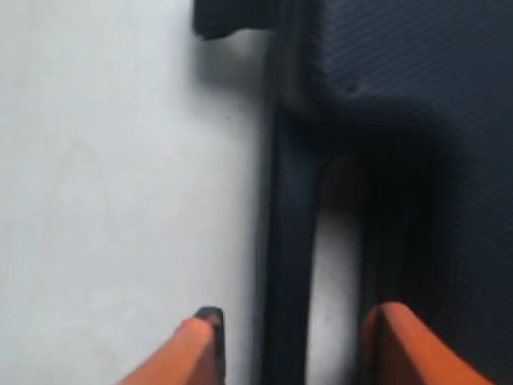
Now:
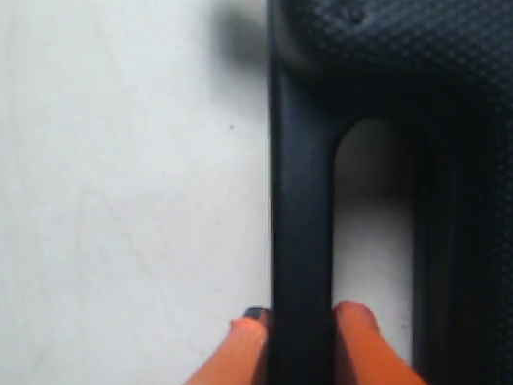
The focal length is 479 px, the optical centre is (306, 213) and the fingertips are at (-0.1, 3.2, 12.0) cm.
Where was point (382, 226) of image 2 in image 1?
[341, 237]
